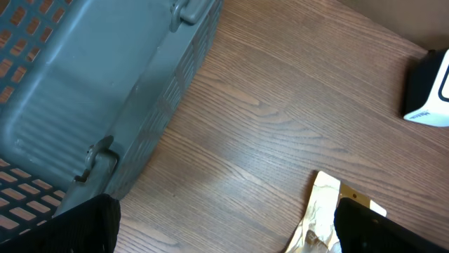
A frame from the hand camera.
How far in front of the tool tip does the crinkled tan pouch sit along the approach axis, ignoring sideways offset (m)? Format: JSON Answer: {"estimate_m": 0.20}
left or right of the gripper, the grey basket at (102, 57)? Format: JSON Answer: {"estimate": "left"}
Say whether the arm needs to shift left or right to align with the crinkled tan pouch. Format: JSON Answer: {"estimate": "right"}
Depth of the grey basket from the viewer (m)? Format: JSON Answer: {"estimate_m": 0.40}
